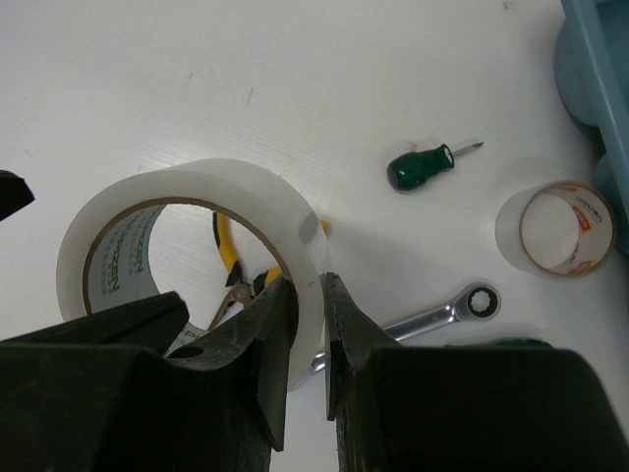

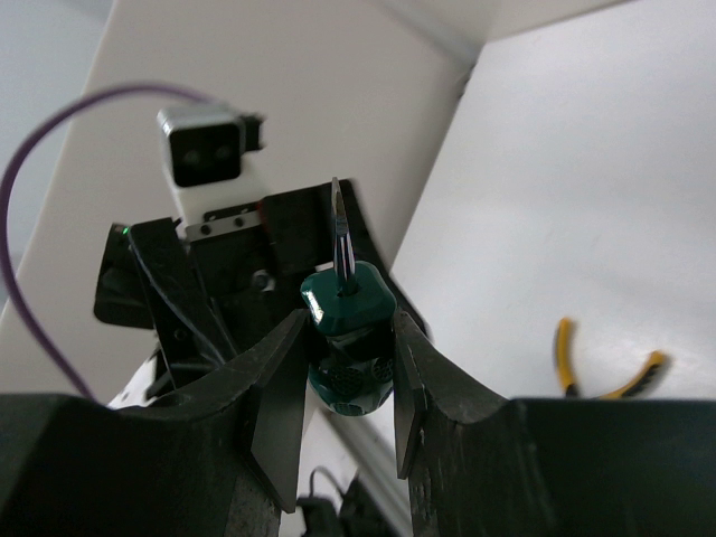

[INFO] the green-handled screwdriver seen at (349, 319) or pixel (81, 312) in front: The green-handled screwdriver seen at (349, 319).
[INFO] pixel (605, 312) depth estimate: 0.465 meters.
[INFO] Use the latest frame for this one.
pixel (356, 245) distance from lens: 0.258 meters.
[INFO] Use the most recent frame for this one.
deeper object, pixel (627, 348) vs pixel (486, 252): Pixel (486, 252).
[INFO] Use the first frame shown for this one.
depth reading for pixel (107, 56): 0.386 meters.
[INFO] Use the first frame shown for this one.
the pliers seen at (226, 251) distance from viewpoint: 0.369 meters.
